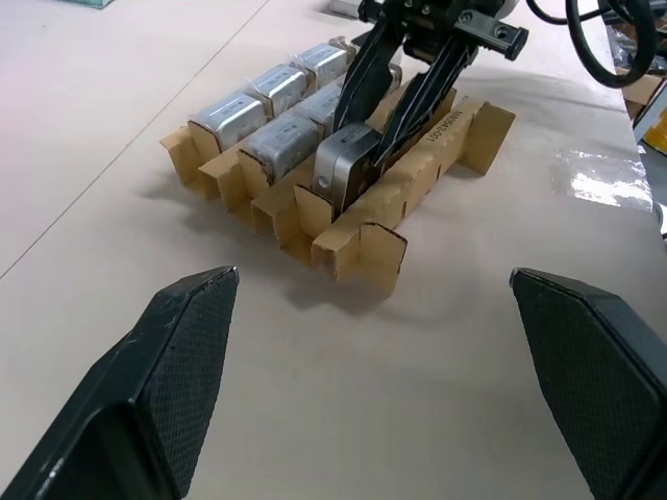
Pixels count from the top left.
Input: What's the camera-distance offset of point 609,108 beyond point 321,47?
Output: That's about 0.055 m.
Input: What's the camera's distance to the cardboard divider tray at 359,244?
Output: I'd estimate 0.220 m.
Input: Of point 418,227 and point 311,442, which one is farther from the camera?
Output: Point 418,227 sits farther back.
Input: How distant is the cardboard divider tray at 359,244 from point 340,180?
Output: ~0.035 m
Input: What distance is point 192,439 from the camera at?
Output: I'd estimate 0.071 m.
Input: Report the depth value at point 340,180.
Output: About 0.215 m from the camera.
